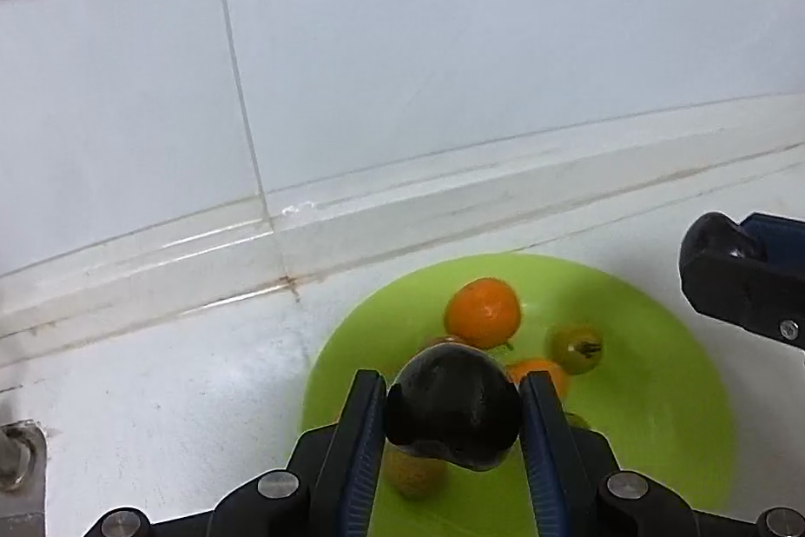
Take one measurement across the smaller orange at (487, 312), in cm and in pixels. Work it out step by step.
Physical size ≈ 3.9 cm
Endpoints: (453, 296), (518, 328)
Apparent size = √((518 - 453)² + (328 - 296)²) = 72 px
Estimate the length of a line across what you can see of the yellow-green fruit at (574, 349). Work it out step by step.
Physical size ≈ 2.9 cm
Endpoints: (548, 349), (603, 349)
Apparent size = 603 - 548 = 55 px
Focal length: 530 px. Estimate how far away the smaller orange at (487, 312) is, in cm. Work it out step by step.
Distance from the camera = focal length · physical size / apparent size = 530 · 3.9 / 72 = 28.7 cm
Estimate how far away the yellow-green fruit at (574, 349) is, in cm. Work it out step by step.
Distance from the camera = focal length · physical size / apparent size = 530 · 2.9 / 55 = 27.9 cm
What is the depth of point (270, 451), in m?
0.250
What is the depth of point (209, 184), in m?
0.292
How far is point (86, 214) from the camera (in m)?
0.263
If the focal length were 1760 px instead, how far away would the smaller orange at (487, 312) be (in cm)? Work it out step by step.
Distance from the camera = focal length · physical size / apparent size = 1760 · 3.9 / 72 = 95.3 cm
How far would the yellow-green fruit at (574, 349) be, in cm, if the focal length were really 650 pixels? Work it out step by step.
Distance from the camera = focal length · physical size / apparent size = 650 · 2.9 / 55 = 34.3 cm
